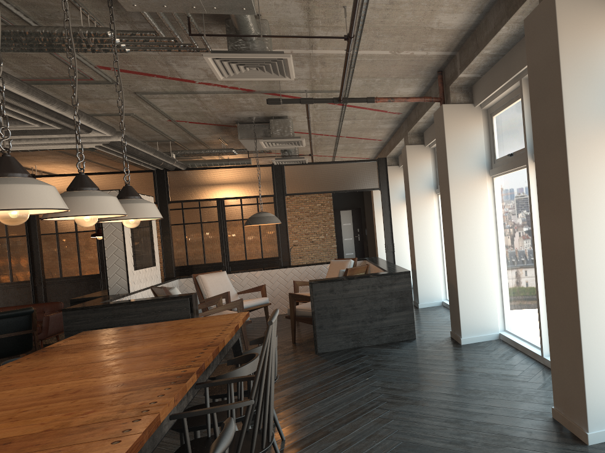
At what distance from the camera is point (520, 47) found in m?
4.06

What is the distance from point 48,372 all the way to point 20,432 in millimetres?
1058

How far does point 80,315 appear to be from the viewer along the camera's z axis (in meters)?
6.16

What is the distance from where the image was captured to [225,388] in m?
3.49

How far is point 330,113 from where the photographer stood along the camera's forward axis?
7.78m

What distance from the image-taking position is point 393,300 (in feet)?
19.9

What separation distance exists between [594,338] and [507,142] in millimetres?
2859

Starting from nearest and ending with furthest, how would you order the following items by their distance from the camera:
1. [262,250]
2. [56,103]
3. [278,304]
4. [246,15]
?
1. [246,15]
2. [56,103]
3. [278,304]
4. [262,250]

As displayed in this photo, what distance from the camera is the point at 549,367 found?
162 inches

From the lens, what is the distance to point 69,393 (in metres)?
2.57

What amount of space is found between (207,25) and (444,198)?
2.86 meters

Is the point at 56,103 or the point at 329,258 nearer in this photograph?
the point at 56,103

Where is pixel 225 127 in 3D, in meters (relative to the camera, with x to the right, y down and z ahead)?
(-1.10, -1.52, 8.65)

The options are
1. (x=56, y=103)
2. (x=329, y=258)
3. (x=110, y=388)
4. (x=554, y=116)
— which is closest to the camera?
(x=110, y=388)

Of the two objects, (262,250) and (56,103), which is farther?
(262,250)

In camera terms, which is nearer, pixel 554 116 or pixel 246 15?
pixel 554 116

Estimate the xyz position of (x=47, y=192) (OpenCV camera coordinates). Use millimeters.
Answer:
(-949, -133, 2433)

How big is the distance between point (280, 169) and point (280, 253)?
1935mm

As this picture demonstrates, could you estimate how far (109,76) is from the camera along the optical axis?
233 inches

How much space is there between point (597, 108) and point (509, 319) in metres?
3.23

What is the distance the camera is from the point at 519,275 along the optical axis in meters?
4.92

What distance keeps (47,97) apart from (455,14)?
11.9 ft

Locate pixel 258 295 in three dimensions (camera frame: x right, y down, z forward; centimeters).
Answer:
(-70, 120, 956)
